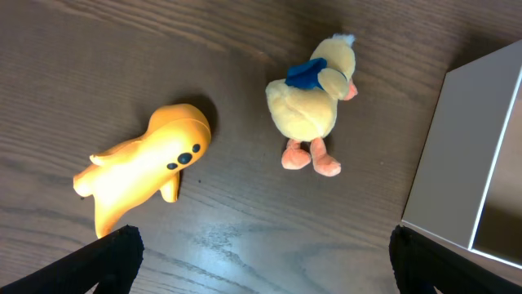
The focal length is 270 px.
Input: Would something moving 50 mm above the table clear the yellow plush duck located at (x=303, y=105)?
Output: no
